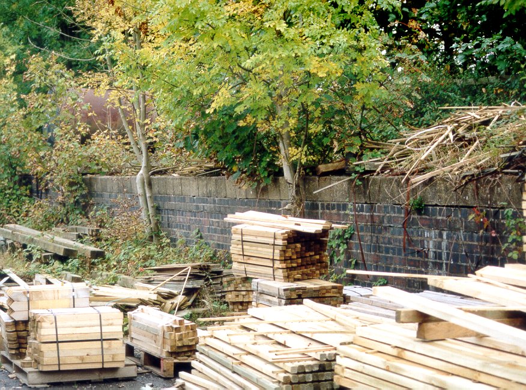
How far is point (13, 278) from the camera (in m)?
10.078
